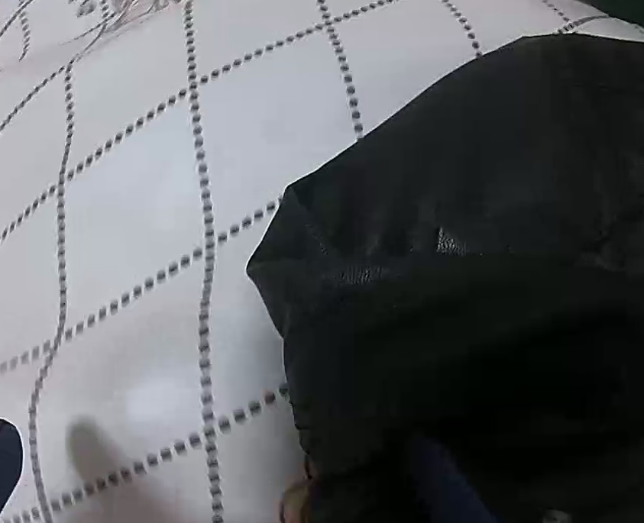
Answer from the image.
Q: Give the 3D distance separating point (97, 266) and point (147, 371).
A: About 35 mm, straight-line.
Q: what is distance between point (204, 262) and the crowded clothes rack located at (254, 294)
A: I'd need a view that shows the crowded clothes rack, and this one doesn't.
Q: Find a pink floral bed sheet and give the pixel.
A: This photo doesn't show any pink floral bed sheet.
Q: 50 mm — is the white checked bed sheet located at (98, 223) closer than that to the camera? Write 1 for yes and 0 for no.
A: 0
